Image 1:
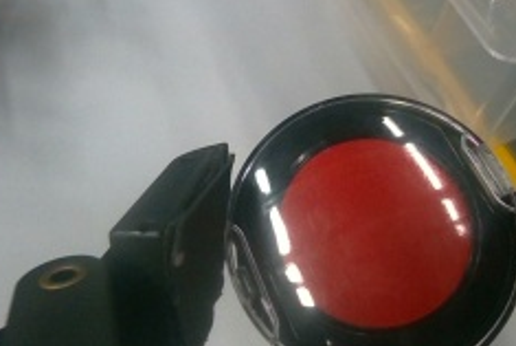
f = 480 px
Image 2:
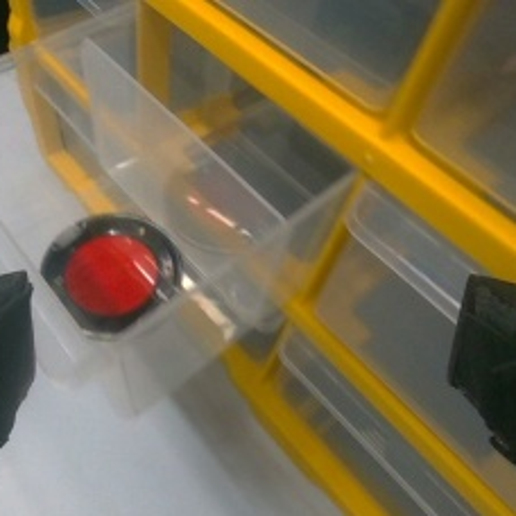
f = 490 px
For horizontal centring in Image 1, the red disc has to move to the left.
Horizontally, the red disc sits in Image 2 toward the left.
